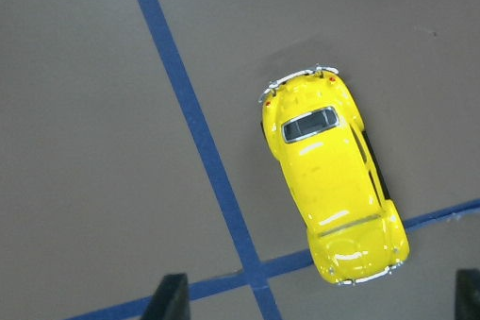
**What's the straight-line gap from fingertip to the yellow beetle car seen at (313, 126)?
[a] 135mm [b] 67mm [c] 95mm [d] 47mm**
b

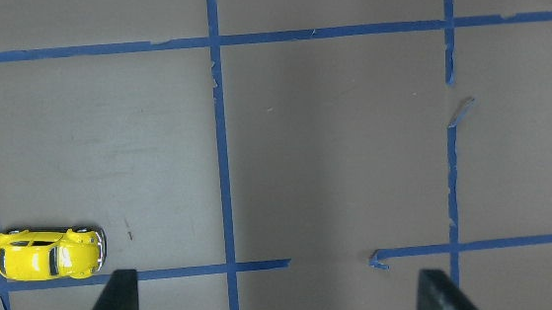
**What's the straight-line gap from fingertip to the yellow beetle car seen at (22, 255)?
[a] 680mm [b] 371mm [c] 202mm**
b

